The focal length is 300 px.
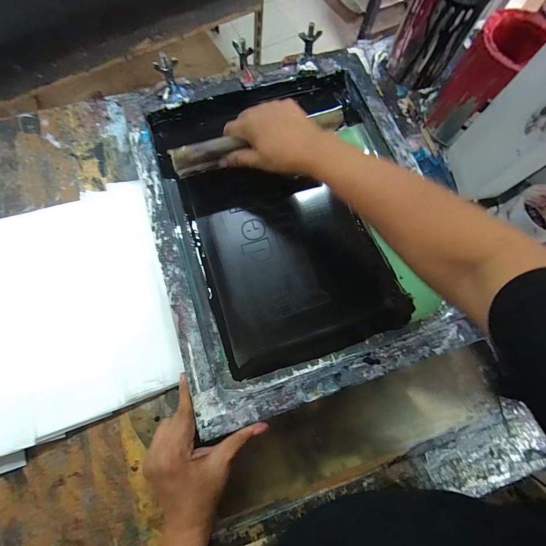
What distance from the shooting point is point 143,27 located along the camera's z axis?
97.6 centimetres

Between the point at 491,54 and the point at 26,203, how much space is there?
688mm

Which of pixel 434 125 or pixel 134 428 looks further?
pixel 434 125

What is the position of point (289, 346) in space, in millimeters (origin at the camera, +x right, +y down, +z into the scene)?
(22, 99, 402)

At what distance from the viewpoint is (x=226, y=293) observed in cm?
42.2

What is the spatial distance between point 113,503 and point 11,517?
11.3 centimetres

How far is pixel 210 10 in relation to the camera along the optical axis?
1.048m

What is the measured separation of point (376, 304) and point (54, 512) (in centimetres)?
47.7

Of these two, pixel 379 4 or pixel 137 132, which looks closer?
pixel 137 132

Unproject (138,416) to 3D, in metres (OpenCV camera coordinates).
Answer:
(-0.177, 0.189, 0.390)

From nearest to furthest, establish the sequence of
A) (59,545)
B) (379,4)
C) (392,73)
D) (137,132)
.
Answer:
(59,545)
(137,132)
(392,73)
(379,4)

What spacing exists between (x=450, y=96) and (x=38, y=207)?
2.149 ft

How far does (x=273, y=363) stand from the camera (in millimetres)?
394

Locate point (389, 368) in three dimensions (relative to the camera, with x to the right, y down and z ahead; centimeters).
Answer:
(14.4, 11.7, 36.6)

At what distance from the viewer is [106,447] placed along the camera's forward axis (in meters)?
0.377

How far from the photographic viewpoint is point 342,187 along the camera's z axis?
325 mm

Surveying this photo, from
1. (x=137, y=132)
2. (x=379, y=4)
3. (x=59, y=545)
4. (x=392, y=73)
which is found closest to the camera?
(x=59, y=545)

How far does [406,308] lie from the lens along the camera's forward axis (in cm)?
42.1

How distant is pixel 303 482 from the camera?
1.552ft

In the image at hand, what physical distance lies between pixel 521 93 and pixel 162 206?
0.476 metres

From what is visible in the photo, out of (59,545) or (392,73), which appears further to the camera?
(392,73)

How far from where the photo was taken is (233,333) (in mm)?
402

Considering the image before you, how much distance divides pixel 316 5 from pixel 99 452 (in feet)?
7.774
